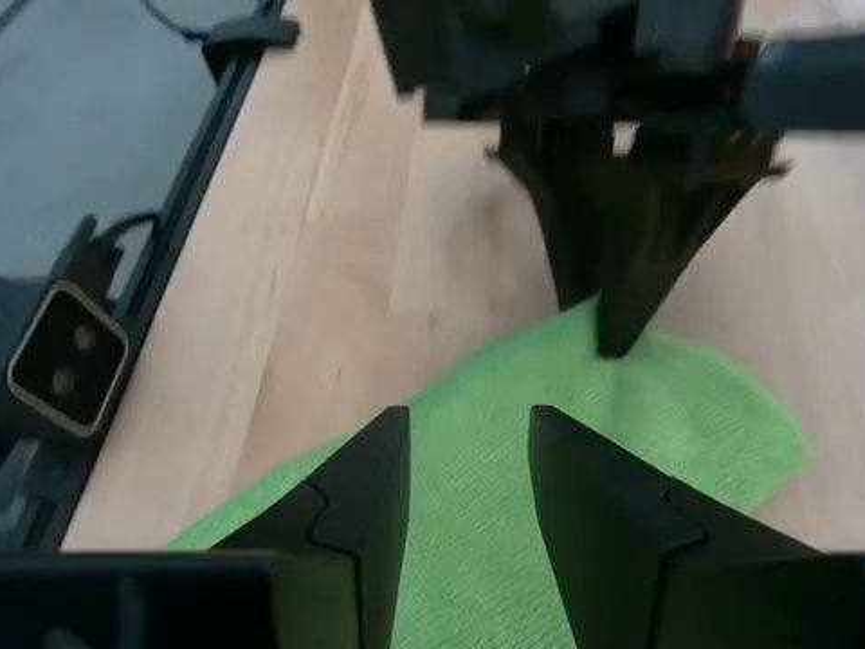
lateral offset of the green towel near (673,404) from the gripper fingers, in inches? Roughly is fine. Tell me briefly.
My estimate is 3 inches to the right.
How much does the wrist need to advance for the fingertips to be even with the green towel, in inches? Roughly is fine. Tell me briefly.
Approximately 3 inches.
